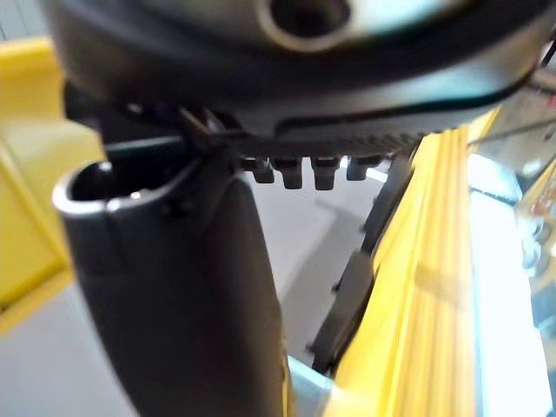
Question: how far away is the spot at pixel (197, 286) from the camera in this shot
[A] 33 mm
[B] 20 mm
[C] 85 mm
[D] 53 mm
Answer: [D] 53 mm

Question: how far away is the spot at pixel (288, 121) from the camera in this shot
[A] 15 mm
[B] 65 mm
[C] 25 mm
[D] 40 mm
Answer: [B] 65 mm

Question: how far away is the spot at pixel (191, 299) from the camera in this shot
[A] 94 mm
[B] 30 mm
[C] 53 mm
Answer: [C] 53 mm

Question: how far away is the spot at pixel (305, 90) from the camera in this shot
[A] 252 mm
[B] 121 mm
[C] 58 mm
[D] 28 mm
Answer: [C] 58 mm

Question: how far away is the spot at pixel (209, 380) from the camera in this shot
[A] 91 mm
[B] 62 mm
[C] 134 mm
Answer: [B] 62 mm

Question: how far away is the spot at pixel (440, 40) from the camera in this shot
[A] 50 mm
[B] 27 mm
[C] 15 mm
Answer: [A] 50 mm

